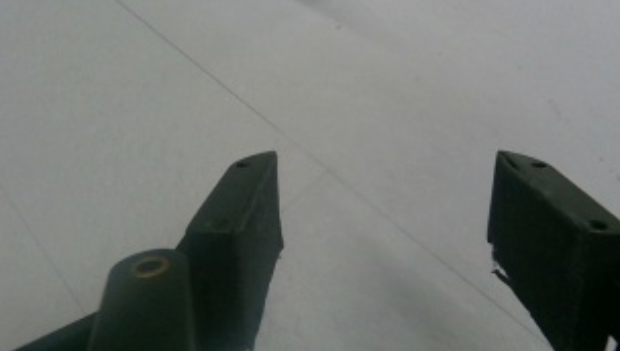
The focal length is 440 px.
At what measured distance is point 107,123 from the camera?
197mm

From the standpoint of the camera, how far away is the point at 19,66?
22.3 cm

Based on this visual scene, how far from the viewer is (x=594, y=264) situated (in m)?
0.066

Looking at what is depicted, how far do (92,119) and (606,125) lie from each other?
0.706 ft

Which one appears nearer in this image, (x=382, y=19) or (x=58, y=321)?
(x=58, y=321)

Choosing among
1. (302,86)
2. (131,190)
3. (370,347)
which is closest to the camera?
(370,347)

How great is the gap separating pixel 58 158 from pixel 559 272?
7.37 inches

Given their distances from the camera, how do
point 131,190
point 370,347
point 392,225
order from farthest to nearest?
point 131,190 → point 392,225 → point 370,347

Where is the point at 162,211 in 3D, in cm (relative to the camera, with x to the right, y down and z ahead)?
(-5.4, 1.3, 17.0)

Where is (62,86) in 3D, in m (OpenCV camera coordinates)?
(-0.113, -0.041, 0.212)

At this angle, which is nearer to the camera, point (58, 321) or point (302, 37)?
point (58, 321)

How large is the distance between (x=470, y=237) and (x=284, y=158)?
76mm

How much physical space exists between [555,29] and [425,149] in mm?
98

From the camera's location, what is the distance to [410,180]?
0.540 ft

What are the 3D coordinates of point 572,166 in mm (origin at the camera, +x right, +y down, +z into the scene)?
(99, -3, 160)

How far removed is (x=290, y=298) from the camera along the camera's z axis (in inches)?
5.74

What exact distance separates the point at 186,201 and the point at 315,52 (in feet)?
0.298

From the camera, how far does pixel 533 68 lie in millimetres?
188

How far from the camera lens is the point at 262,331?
0.141 meters

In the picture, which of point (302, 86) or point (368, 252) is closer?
point (368, 252)

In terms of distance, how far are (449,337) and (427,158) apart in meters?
0.067

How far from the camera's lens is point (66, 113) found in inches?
7.96

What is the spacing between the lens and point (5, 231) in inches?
6.78
